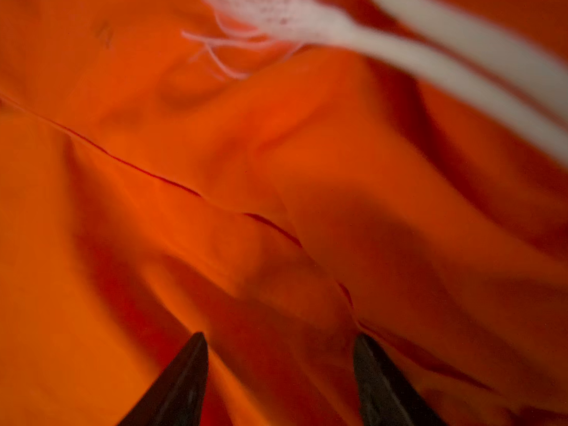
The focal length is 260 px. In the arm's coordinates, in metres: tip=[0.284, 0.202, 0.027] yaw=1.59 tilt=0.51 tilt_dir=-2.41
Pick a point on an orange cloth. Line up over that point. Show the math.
Orange cloth: pixel (154, 201)
Going straight down, the gripper lands at: (277, 345)
Gap right in the picture ≈ -0.054 m
Gap up in the picture ≈ 0.048 m
Picture right, in the arm's axes = (cos(yaw), sin(yaw)) = (cos(1.59), sin(1.59)) = (-0.019, 1.000)
Picture up, in the arm's axes = (-sin(yaw), cos(yaw)) = (-1.000, -0.019)
Move = gap right × picture right + gap up × picture up = -0.054 × (-0.019, 1.000) + 0.048 × (-1.000, -0.019) = (-0.047, -0.055) m
Target = tip + move = (0.284, 0.202) + (-0.047, -0.055) = (0.237, 0.147) m
Distance to move = √((-0.047)² + (-0.055)²) = 0.072 m
Lined up before moving (within 0.02 m)? 0.072 ≥ 0.02, so no
